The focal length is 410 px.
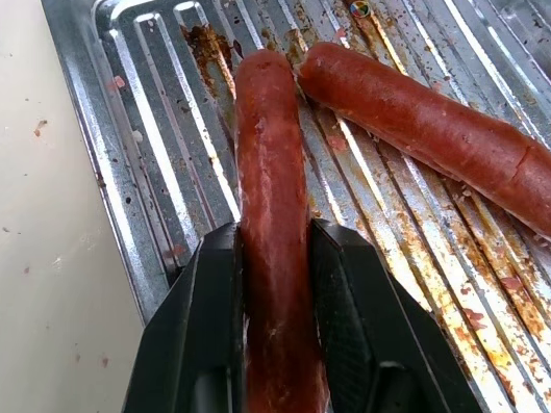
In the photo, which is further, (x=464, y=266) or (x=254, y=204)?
(x=464, y=266)

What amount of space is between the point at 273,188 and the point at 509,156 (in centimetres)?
7.4

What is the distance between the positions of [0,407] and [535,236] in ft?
0.576

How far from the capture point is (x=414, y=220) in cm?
13.5

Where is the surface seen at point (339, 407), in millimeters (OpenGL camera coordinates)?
(11, -36, -74)

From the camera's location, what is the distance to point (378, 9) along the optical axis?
159 millimetres

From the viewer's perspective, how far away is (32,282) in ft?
0.421

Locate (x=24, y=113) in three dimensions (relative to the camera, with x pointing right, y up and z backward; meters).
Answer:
(-0.089, 0.033, -0.140)

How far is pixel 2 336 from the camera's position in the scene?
0.410 ft

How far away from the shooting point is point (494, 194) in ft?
0.411

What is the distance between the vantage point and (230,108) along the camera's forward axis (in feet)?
0.449

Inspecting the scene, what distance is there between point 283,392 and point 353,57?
0.317ft

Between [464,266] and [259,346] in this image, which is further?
[464,266]

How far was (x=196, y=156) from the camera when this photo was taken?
0.425 ft

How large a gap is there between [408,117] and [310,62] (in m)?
0.034

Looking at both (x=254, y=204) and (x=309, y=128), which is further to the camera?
(x=309, y=128)

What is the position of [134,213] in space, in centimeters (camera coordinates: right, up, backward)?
(-4.0, -0.2, -11.6)

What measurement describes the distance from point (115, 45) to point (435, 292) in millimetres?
134

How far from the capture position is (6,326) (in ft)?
0.412

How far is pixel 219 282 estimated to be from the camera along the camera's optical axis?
0.231 feet

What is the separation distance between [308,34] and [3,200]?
0.397 feet
